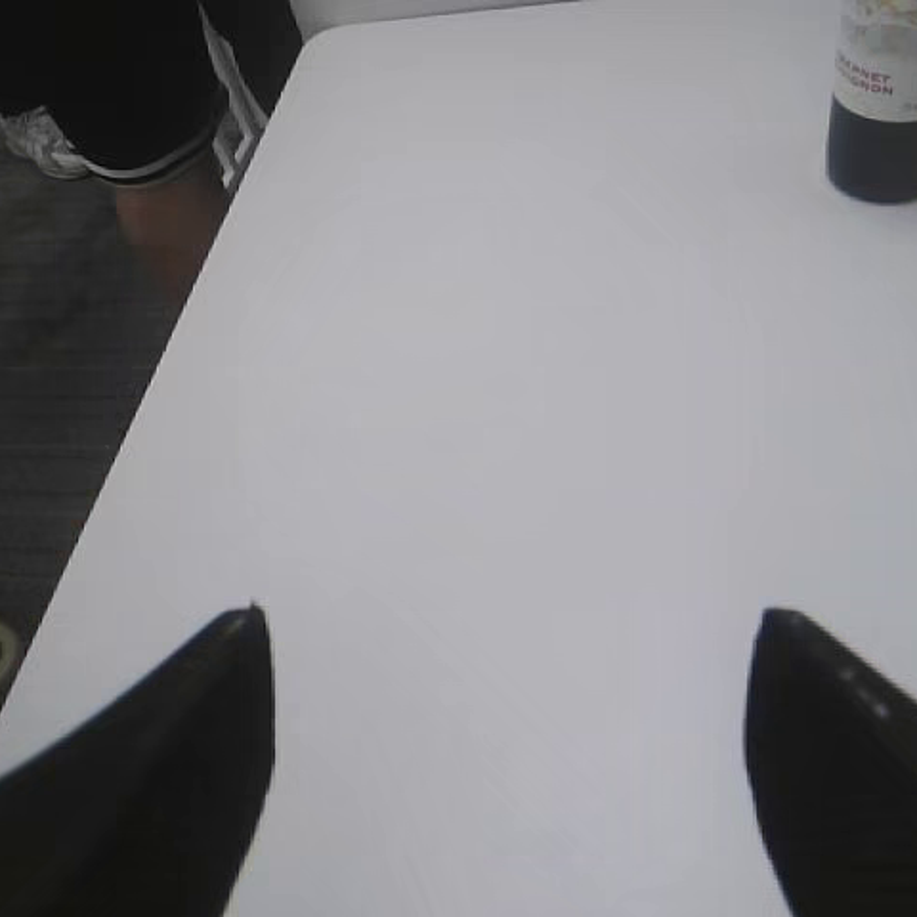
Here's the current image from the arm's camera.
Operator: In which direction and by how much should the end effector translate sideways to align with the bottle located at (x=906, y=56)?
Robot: 15.3 centimeters right
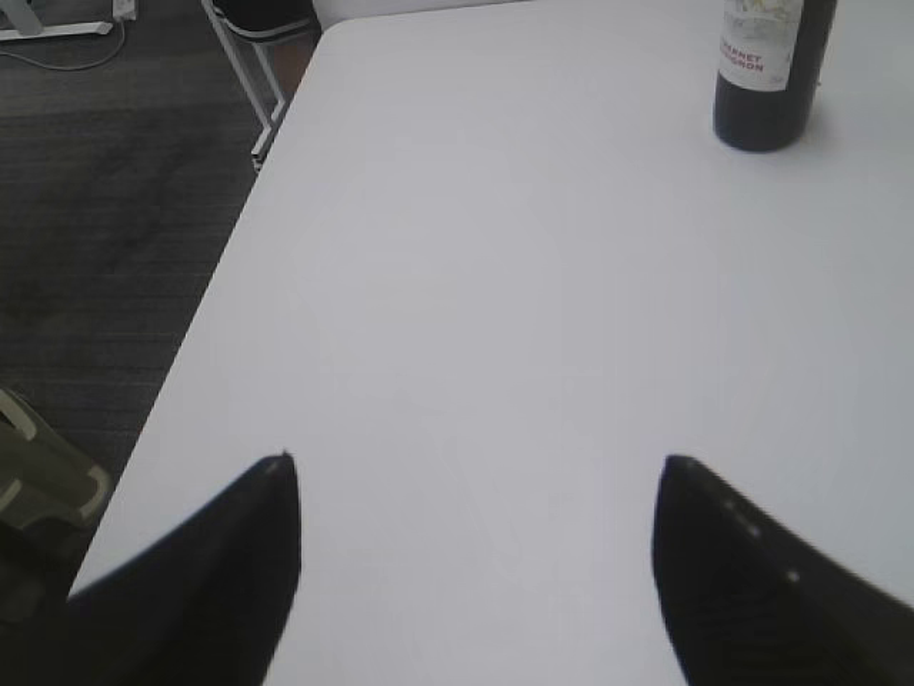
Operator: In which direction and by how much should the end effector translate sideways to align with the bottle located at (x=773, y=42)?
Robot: 15.3 centimeters right
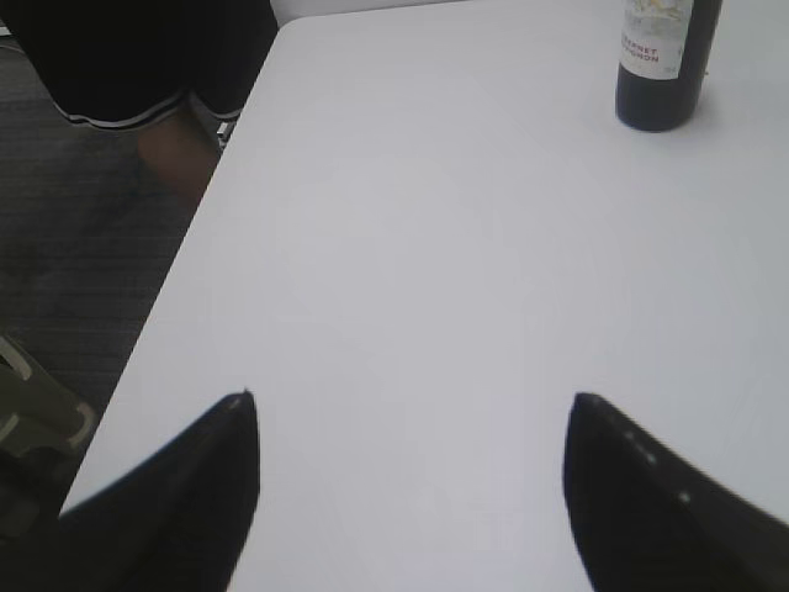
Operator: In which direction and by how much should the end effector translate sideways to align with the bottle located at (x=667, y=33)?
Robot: 15.3 centimeters right
